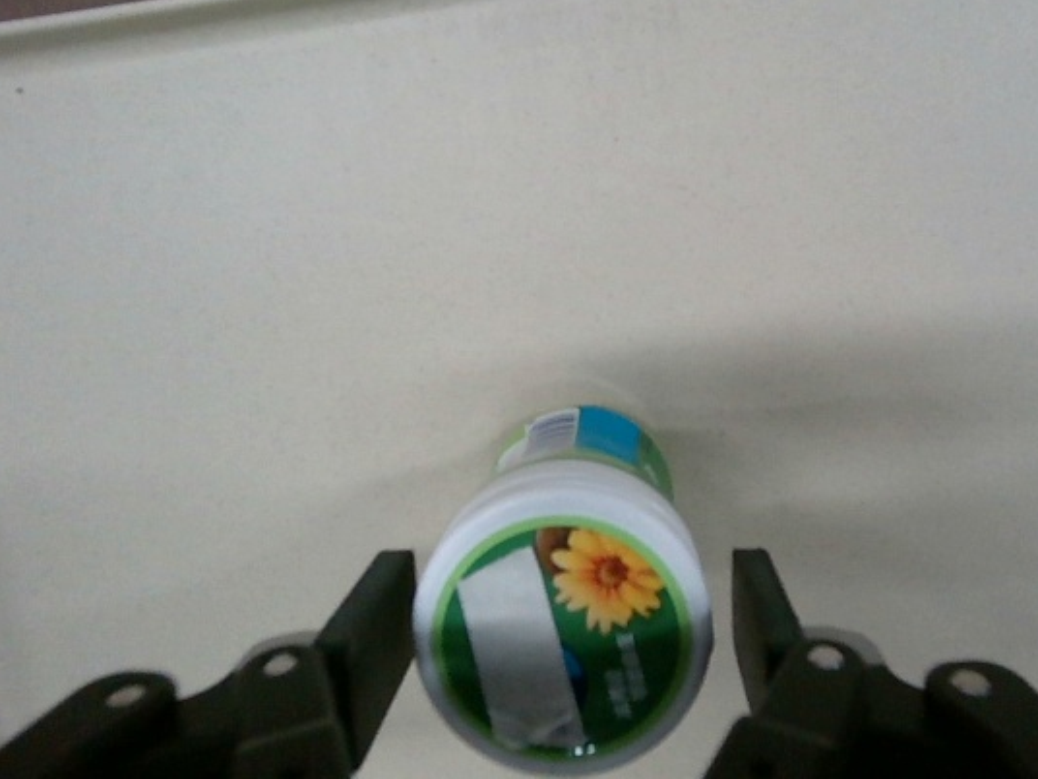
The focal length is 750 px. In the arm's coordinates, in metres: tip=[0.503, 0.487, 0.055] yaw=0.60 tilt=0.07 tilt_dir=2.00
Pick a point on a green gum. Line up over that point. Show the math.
Green gum: pixel (570, 624)
Going straight down, the gripper lands at: (576, 571)
Offset right in the picture ~ 0.000 m
Offset up in the picture ~ 0.000 m
Picture right, in the arm's axes = (cos(yaw), sin(yaw)) = (cos(0.60), sin(0.60)) = (0.825, 0.565)
Picture up, in the arm's axes = (-sin(yaw), cos(yaw)) = (-0.565, 0.825)
Move = offset right * picture right + offset up * picture up = 0.000 * (0.825, 0.565) + 0.000 * (-0.565, 0.825) = (0.000, 0.000) m
New position = tip + move = (0.503, 0.487) + (0.000, 0.000) = (0.503, 0.487) m
Distance to move = sqrt(0.000**2 + 0.000**2) = 0.000 m
Lined up before the move (within 0.02 m)? 0.000 < 0.02, so yes
